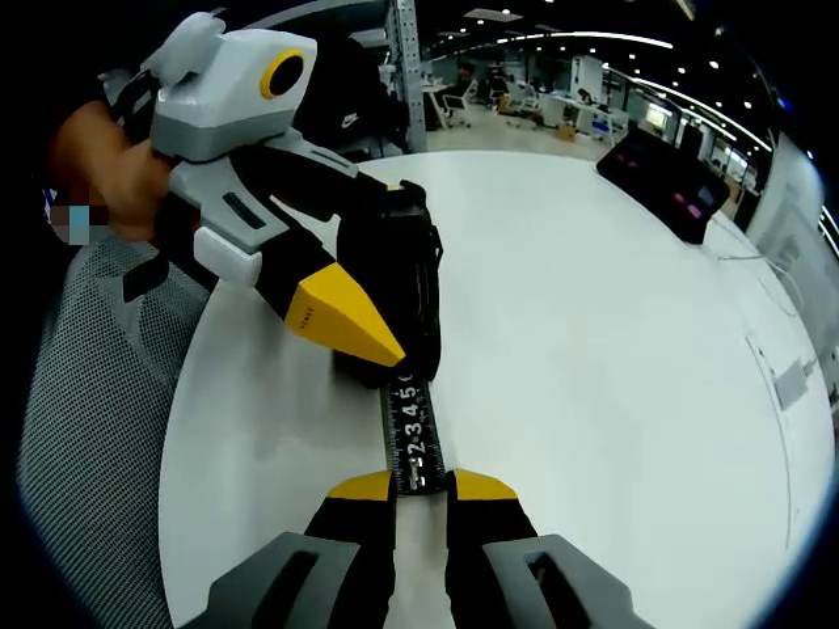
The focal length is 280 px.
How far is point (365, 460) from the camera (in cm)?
13.6
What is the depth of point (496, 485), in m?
0.085
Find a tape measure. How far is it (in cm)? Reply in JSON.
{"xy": [412, 442], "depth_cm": 11.8}
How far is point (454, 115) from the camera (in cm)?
296.7
